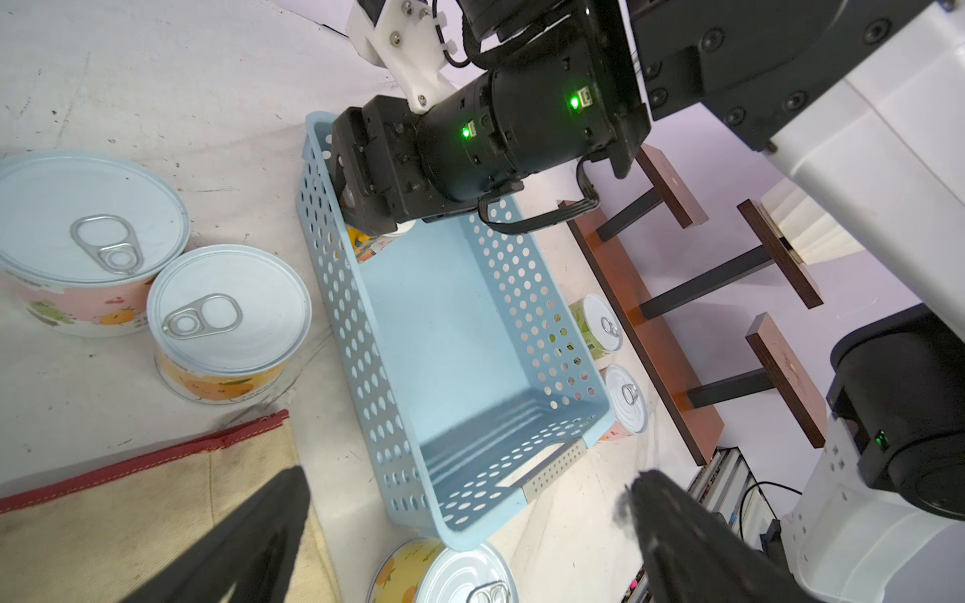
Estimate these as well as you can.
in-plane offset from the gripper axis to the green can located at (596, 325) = 15 centimeters to the right / 13 centimeters down
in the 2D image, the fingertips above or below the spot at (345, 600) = Above
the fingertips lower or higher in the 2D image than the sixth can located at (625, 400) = Lower
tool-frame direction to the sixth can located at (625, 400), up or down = Down
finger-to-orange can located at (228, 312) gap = 17 centimeters
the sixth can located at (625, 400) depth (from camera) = 39 centimeters
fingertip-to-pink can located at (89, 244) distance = 21 centimeters
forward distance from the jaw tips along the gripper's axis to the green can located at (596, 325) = 30 centimeters
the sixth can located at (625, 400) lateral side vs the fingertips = Right
